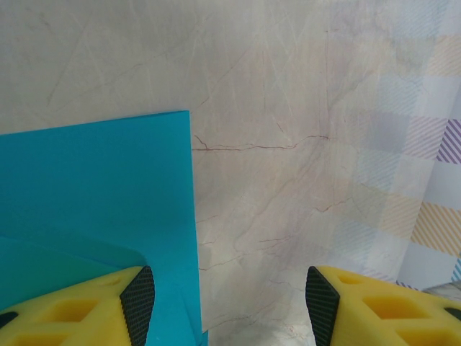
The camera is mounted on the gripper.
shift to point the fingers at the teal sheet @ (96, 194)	left 0.035 m, up 0.034 m
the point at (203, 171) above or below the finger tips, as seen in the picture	above
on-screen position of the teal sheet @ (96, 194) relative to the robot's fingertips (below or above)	above
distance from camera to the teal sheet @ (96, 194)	0.075 m
